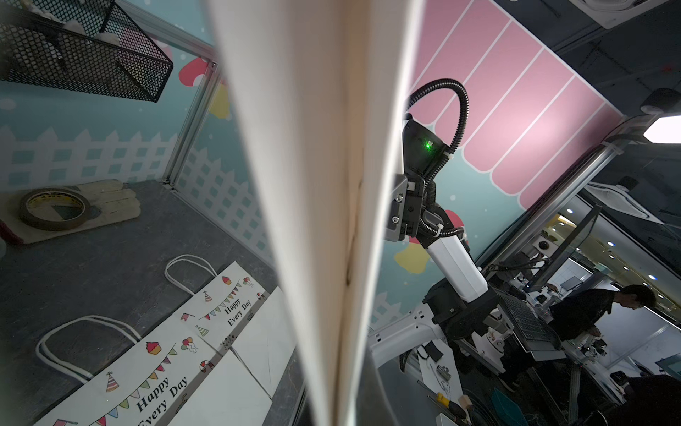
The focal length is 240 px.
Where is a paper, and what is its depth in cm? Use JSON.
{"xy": [263, 345], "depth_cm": 55.4}
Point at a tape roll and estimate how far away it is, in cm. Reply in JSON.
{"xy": [67, 212], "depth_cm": 52.7}
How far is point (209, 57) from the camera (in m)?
0.69
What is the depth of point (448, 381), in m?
0.90
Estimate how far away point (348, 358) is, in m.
0.08
